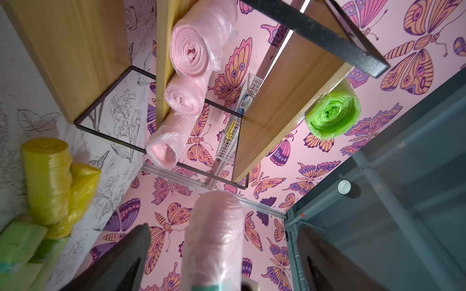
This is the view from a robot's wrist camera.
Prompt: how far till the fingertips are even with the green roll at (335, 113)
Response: 124 mm

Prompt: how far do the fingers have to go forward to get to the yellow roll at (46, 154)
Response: 144 mm

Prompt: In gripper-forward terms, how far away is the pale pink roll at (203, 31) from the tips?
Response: 125 mm

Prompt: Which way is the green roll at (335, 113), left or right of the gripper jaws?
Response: Right

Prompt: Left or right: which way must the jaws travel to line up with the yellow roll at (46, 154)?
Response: Left

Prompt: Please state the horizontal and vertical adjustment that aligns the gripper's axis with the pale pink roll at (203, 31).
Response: 22 mm to the left; 106 mm up

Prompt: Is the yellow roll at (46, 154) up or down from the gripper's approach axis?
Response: Down

